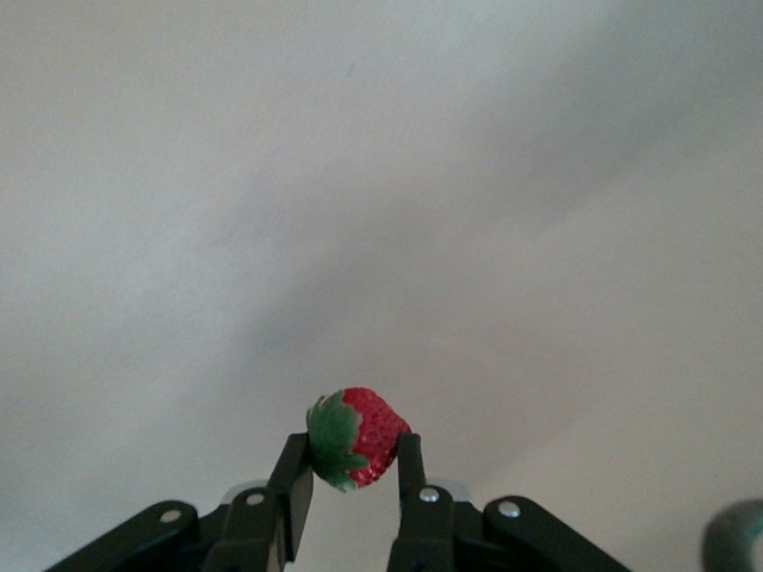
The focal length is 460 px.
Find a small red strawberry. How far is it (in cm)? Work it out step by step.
Pixel: (358, 435)
Edges: (315, 402), (385, 471)
Size in the image = √((385 − 315)² + (471 − 402)²) = 98 px
Actual size ≈ 3.2 cm
Distance from the camera = focal length × actual size / size in the image = 460 × 3.2 / 98 = 15.0 cm
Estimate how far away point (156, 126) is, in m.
0.268
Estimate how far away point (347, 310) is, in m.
0.309
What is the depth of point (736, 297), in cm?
29.4
